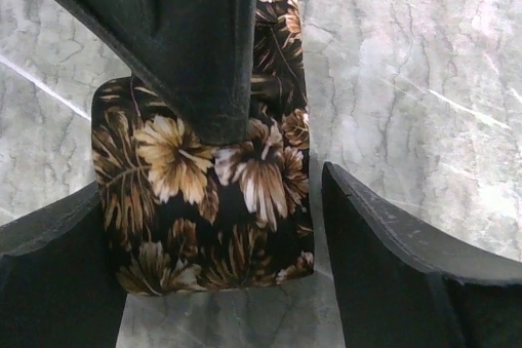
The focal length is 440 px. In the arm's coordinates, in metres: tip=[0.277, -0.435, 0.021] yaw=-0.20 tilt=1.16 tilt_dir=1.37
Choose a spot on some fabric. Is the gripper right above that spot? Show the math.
Fabric: pixel (209, 227)
Spot straight below the gripper: (234, 171)
Error right in the picture ≈ -0.005 m
Error up in the picture ≈ -0.019 m
Picture right, in the arm's axes = (cos(yaw), sin(yaw)) = (cos(-0.20), sin(-0.20)) = (0.980, -0.199)
Picture up, in the arm's axes = (-sin(yaw), cos(yaw)) = (0.199, 0.980)
Move = error right × picture right + error up × picture up = -0.005 × (0.980, -0.199) + (-0.019) × (0.199, 0.980) = (-0.009, -0.018) m
Target = tip + move = (0.277, -0.435) + (-0.009, -0.018) = (0.268, -0.453) m
Distance to move = √((-0.009)² + (-0.018)²) = 0.02012 m
Lined up (within 0.02 m)? 0.02012 ≥ 0.02, so no
